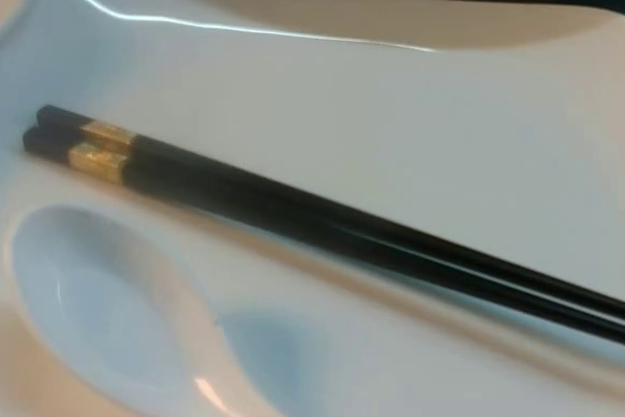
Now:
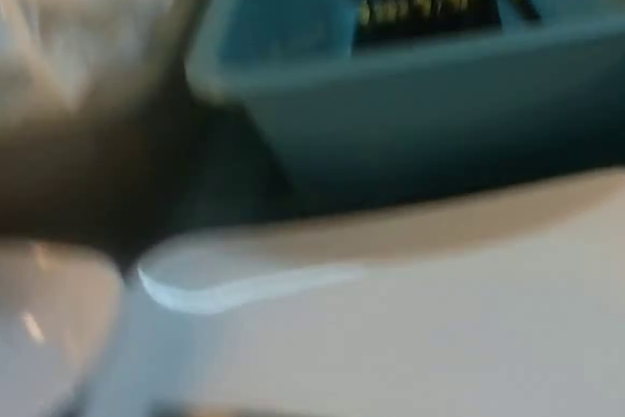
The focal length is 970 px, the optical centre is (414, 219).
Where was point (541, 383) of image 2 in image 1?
[464, 189]
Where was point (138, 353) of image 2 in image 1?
[43, 48]
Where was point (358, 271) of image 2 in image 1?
[297, 37]
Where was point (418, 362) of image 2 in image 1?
[341, 140]
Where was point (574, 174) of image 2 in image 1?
[544, 0]
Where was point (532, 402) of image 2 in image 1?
[450, 204]
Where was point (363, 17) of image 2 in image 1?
out of view
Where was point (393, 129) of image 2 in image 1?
out of view
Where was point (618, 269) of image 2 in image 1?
[566, 102]
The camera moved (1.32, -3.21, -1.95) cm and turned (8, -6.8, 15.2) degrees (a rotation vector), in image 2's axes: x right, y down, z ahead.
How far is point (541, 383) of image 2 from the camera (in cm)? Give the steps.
Match in image 1: (464, 189)
Lens distortion: small
With the camera's turn undone = (464, 189) rotated by (-8, 6.8, -15.2) degrees = (588, 296)
Shift in y = 296 − 383 = -87 px
Pixels from centre = 296 − 219 = 77 px
Depth = (focal length × move down − pixels from centre × move ahead) ÷ shift = (970 × (-3.21) − 77 × (-1.95)) ÷ (-87) = (-3113.7 − (-150.15)) ÷ (-87) = -2963.55 ÷ (-87) = 34.1 cm
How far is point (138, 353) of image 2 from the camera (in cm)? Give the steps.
Match in image 1: (43, 48)
Lens distortion: small
With the camera's turn undone = (43, 48) rotated by (-8, 6.8, -15.2) degrees = (159, 271)
Shift in y = 271 − 353 = -82 px
Pixels from centre = 271 − 219 = 52 px
Depth = (focal length × move down − pixels from centre × move ahead) ÷ shift = (970 × (-3.21) − 52 × (-1.95)) ÷ (-82) = (-3113.7 − (-101.4)) ÷ (-82) = -3012.3 ÷ (-82) = 36.7 cm
